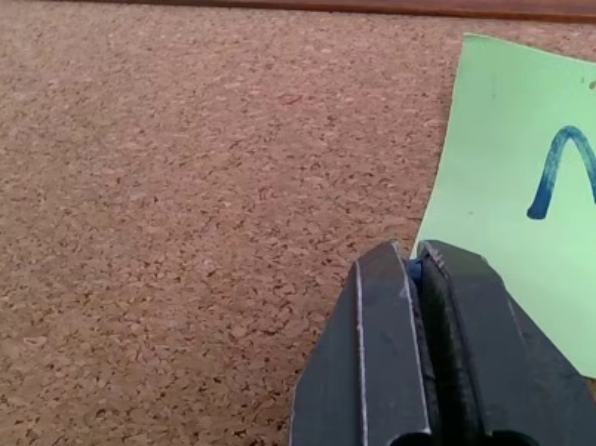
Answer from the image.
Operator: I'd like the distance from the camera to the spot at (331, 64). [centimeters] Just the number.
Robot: 17.2
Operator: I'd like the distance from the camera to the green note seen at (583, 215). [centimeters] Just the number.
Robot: 11.7
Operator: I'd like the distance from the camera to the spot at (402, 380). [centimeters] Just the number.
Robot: 6.3
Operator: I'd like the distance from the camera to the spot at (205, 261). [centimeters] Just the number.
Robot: 12.5
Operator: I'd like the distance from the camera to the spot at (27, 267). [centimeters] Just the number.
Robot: 13.1
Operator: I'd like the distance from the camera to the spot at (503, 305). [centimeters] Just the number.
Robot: 7.5
